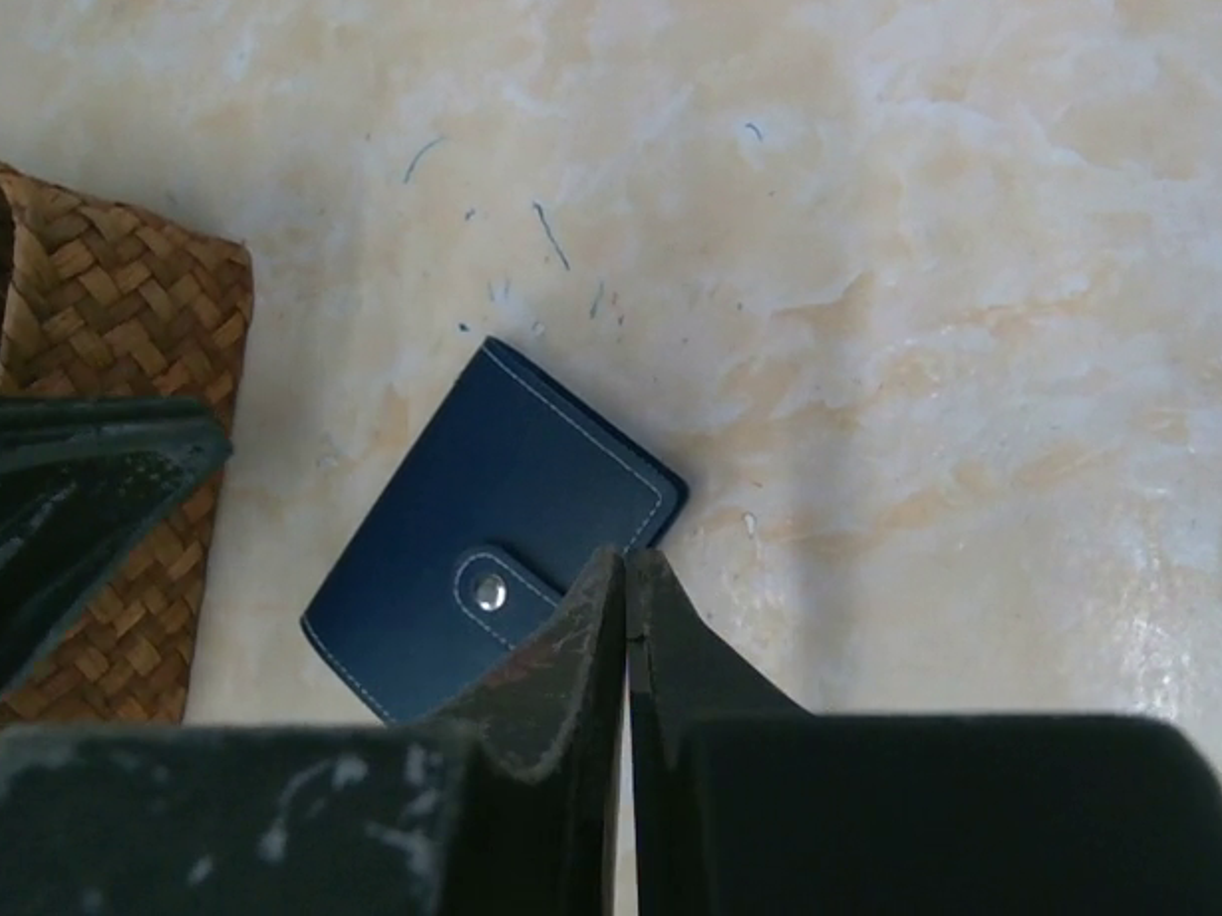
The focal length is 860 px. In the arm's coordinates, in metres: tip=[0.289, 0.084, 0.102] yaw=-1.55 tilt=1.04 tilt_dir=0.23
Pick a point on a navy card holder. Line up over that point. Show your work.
Navy card holder: at (527, 487)
Going straight down, the gripper lands at: (744, 564)
Gap right in the image ≈ -0.055 m
Gap up in the image ≈ 0.021 m
Image right, in the arm's axes = (cos(yaw), sin(yaw)) = (cos(-1.55), sin(-1.55)) = (0.021, -1.000)
Image up, in the arm's axes = (-sin(yaw), cos(yaw)) = (1.000, 0.021)
Move = gap right × image right + gap up × image up = -0.055 × (0.021, -1.000) + 0.021 × (1.000, 0.021) = (0.020, 0.055) m
New position = tip + move = (0.289, 0.084) + (0.020, 0.055) = (0.309, 0.139) m
Distance to move = √(0.020² + 0.055²) = 0.059 m
Lined up before moving (within 0.02 m)? 0.059 ≥ 0.02, so no
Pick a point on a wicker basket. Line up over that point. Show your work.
Wicker basket: at (18, 289)
Going straight down, the gripper lands at: (744, 564)
Gap right in the image ≈ -0.167 m
Gap up in the image ≈ 0.068 m
Image right, in the arm's axes = (cos(yaw), sin(yaw)) = (cos(-1.55), sin(-1.55)) = (0.021, -1.000)
Image up, in the arm's axes = (-sin(yaw), cos(yaw)) = (1.000, 0.021)
Move = gap right × image right + gap up × image up = -0.167 × (0.021, -1.000) + 0.068 × (1.000, 0.021) = (0.064, 0.168) m
New position = tip + move = (0.289, 0.084) + (0.064, 0.168) = (0.353, 0.252) m
Distance to move = √(0.064² + 0.168²) = 0.180 m
Lined up before moving (within 0.02 m)? 0.180 ≥ 0.02, so no
